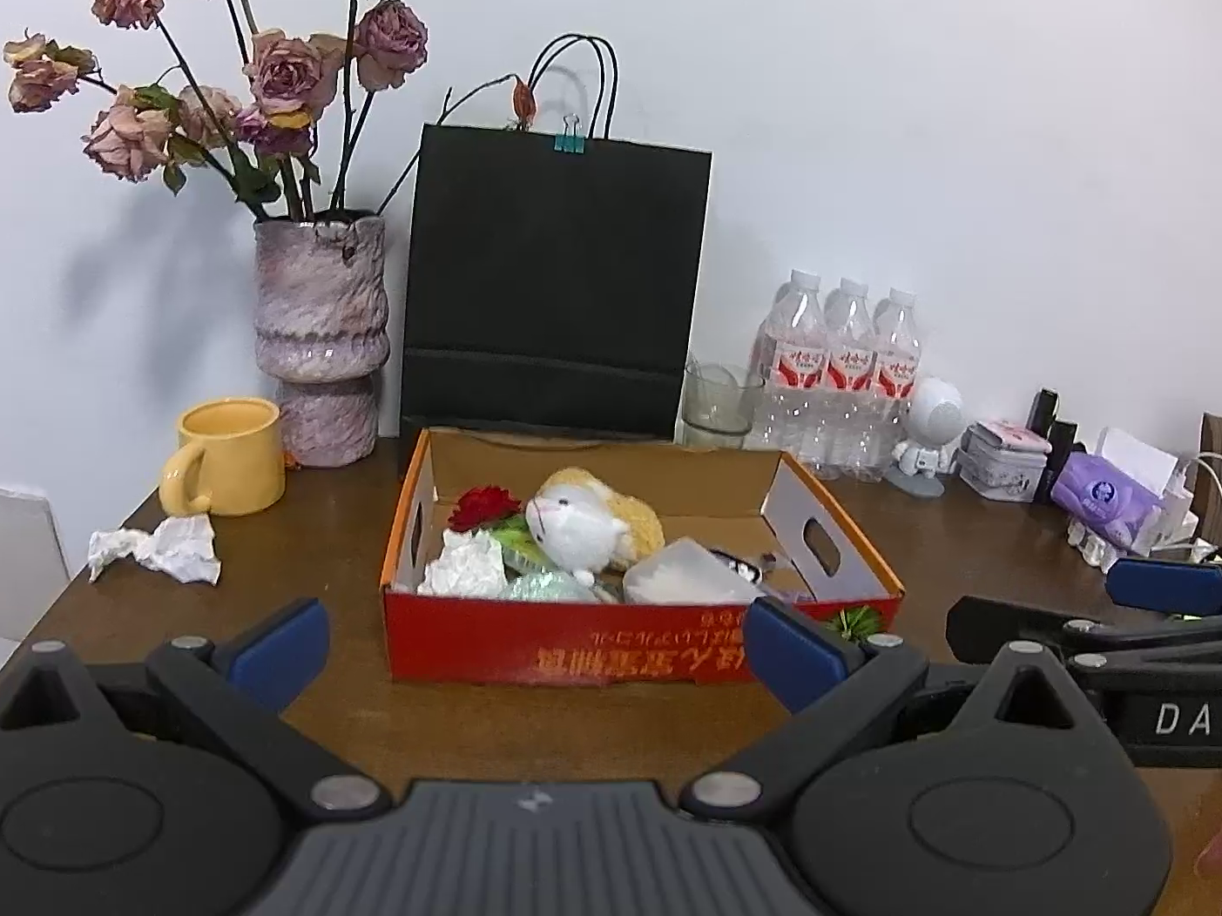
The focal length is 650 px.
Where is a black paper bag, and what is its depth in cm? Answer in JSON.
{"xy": [552, 266], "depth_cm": 54.7}
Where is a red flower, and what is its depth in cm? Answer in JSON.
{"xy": [480, 505], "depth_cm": 48.8}
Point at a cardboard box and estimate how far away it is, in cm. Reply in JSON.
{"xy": [751, 505], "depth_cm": 58.7}
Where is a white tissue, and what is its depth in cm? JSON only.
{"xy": [180, 544], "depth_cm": 44.3}
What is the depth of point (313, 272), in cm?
52.5
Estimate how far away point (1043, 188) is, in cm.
59.3
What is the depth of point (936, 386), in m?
0.651
